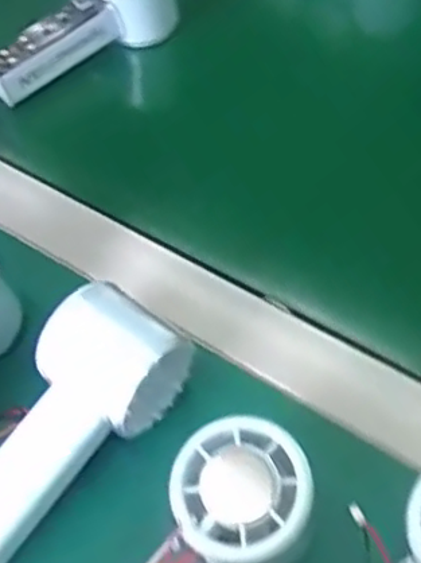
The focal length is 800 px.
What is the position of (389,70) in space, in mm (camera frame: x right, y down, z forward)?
(198, -233, 874)

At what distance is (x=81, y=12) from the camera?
54.5cm

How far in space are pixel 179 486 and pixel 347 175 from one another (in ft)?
2.232

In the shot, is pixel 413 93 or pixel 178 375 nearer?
pixel 178 375

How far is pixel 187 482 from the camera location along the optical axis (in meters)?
0.336

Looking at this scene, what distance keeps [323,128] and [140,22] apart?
14.88 inches

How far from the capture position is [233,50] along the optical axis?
2.672 ft

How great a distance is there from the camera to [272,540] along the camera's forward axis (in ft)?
1.052

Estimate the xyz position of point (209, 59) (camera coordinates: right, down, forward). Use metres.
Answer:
(-0.001, -0.231, 0.823)

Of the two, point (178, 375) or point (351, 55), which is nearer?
point (178, 375)

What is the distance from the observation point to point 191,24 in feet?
2.577

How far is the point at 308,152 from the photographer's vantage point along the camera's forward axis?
928 millimetres

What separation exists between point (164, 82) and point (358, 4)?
0.235 metres

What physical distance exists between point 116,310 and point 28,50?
0.810 ft

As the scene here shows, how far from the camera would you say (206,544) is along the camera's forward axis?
1.063ft

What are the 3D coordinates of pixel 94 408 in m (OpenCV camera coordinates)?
(-0.053, 0.058, 0.375)

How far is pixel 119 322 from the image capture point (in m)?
0.385

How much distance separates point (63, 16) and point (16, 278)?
19.6cm

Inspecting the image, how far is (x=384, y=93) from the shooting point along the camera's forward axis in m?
0.889

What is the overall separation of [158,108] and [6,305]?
0.521 m
